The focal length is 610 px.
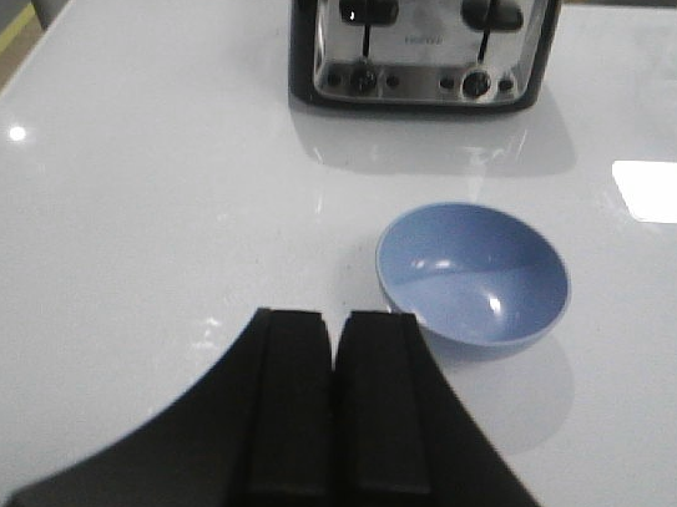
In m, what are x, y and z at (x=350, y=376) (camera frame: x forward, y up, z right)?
(0.096, -0.019, 0.002)

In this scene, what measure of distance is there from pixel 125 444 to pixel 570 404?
15.78 inches

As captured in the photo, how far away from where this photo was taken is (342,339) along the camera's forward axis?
0.355ft

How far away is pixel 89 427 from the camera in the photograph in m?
0.396

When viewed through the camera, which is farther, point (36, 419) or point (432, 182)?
point (432, 182)

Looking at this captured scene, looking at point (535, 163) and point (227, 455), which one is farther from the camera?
point (535, 163)

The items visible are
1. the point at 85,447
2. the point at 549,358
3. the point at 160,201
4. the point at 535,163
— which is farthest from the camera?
the point at 535,163

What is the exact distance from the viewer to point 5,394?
1.345ft

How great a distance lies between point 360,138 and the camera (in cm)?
61.6

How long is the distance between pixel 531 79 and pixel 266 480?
0.607 meters

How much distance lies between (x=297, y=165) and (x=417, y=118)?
0.149 metres

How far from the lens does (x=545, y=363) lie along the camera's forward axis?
44.4 centimetres

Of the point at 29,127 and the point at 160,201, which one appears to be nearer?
the point at 160,201

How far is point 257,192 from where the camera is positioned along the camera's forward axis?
1.815 feet

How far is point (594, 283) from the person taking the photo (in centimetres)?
49.7

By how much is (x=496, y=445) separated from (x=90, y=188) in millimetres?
398

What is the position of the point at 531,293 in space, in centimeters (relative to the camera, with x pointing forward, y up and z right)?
(45.2, -2.9, 14.1)

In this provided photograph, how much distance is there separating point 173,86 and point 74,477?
0.651 metres

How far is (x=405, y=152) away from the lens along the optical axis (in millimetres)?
605

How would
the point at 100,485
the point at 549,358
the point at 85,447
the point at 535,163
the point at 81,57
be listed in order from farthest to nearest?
the point at 81,57, the point at 535,163, the point at 549,358, the point at 85,447, the point at 100,485

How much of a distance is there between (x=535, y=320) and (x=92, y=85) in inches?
20.39

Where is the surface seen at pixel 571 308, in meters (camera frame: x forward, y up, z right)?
(0.479, -0.042, 0.180)

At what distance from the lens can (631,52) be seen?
29.84 inches
